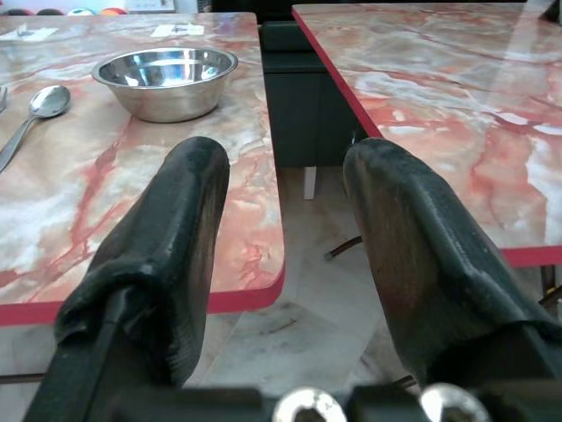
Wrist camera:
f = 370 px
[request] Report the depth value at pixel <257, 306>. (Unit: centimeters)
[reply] 21.0
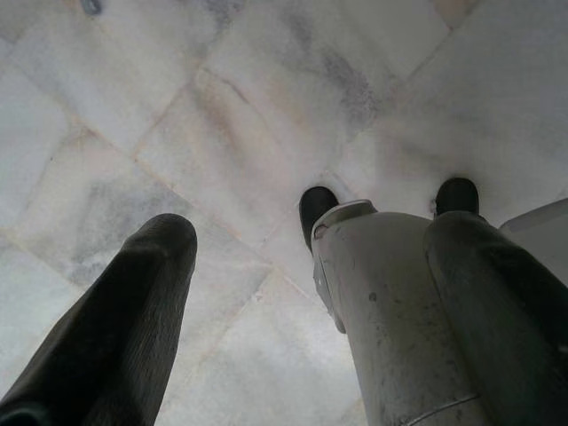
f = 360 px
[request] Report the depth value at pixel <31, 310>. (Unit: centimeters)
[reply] 64.5
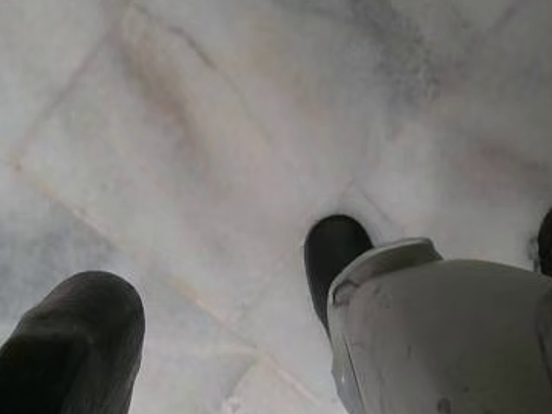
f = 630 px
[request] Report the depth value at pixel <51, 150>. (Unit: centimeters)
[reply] 60.5
